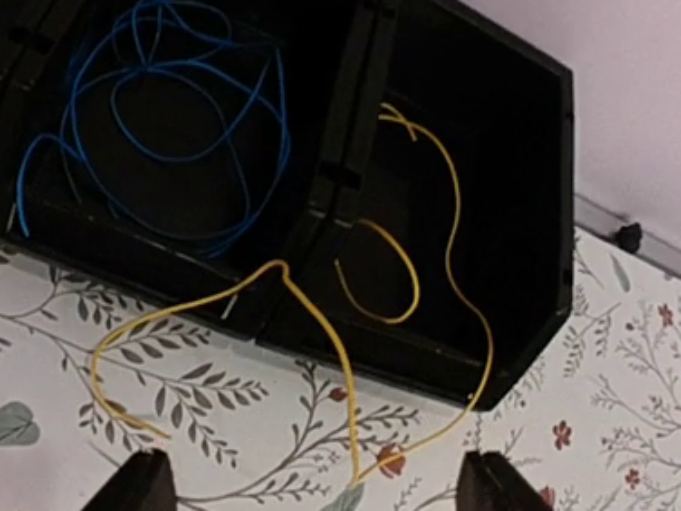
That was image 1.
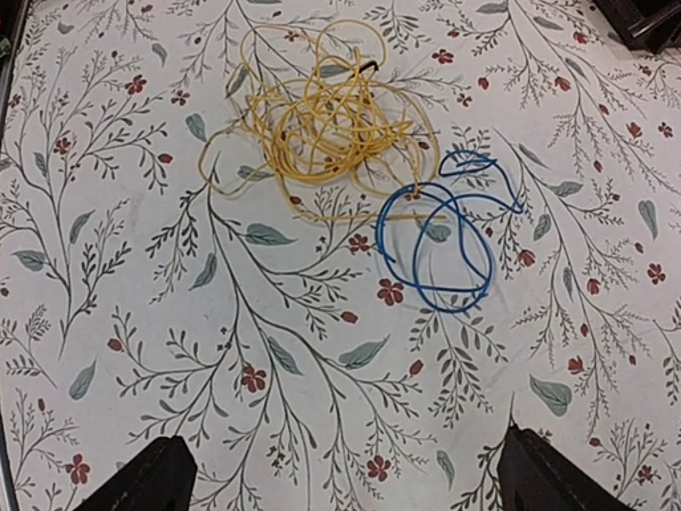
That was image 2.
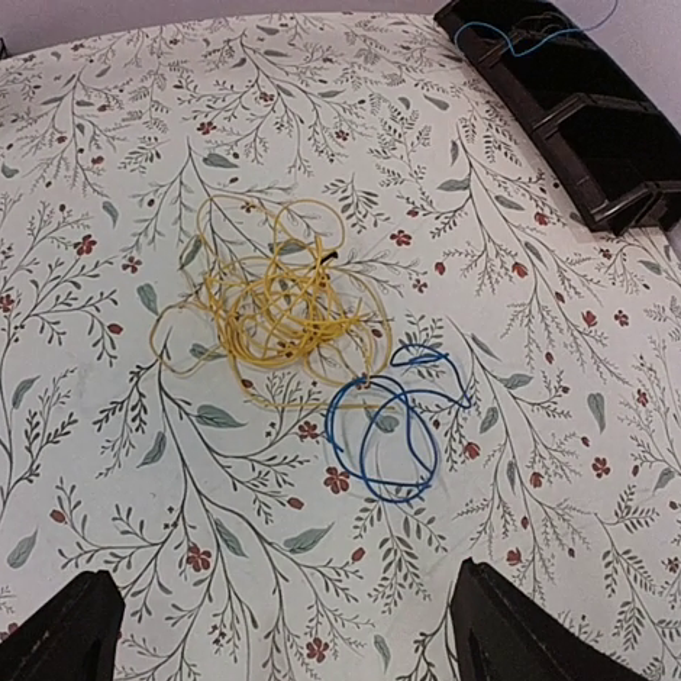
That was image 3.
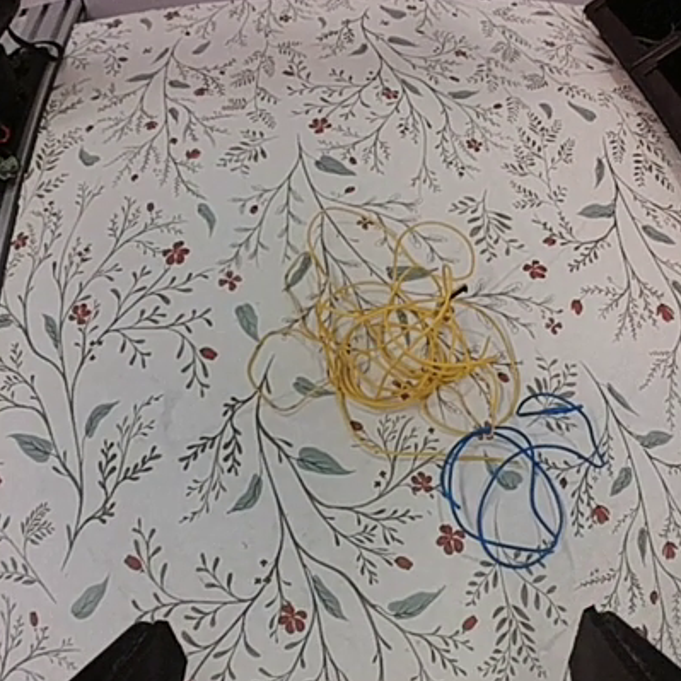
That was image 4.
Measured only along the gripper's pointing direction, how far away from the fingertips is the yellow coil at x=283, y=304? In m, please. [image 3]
0.263
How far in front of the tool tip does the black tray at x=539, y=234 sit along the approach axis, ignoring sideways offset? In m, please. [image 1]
0.175
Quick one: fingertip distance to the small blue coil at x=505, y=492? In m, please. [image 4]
0.244
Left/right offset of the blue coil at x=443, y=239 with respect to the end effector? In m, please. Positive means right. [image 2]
+0.066
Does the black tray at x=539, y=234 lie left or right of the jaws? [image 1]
right
